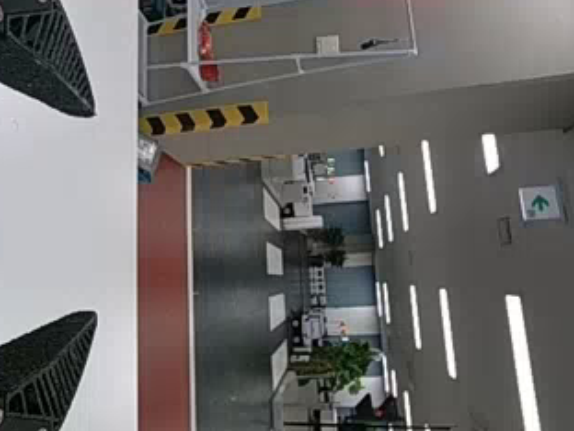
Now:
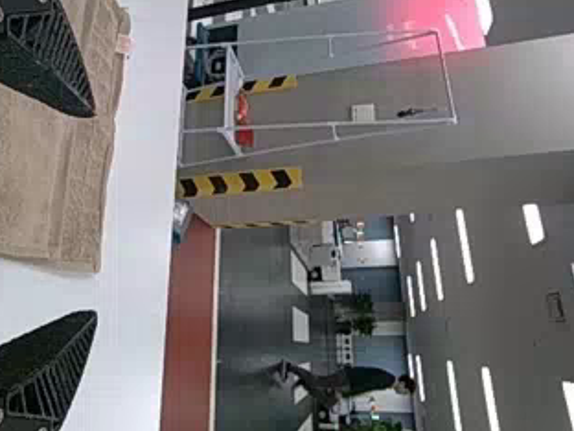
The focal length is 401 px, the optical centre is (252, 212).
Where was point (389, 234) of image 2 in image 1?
[359, 170]
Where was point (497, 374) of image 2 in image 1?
[453, 293]
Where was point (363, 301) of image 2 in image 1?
[334, 234]
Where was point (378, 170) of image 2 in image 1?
[341, 103]
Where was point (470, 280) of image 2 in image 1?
[432, 211]
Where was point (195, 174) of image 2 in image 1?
[162, 111]
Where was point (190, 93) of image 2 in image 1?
[151, 25]
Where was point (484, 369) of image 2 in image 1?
[442, 290]
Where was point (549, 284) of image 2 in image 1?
[500, 210]
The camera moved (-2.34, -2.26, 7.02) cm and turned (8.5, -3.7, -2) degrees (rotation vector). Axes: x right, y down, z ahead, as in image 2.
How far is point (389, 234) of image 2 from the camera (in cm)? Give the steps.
Same point in image 1: (359, 170)
Lens distortion: small
Corrected for the turn = (359, 170) rotated by (-8.5, 3.7, 2) degrees = (387, 234)
Parallax in x = 387 - 389 = -2 px, too small to triangulate
Estimated depth: about 1347.8 cm
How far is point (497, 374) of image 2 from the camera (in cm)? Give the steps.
Same point in image 1: (453, 293)
Lens distortion: small
Corrected for the turn = (453, 293) rotated by (-8.5, 3.7, 2) degrees = (492, 370)
Parallax in x = 492 - 497 = -5 px, too small to triangulate
Estimated depth: about 492.0 cm
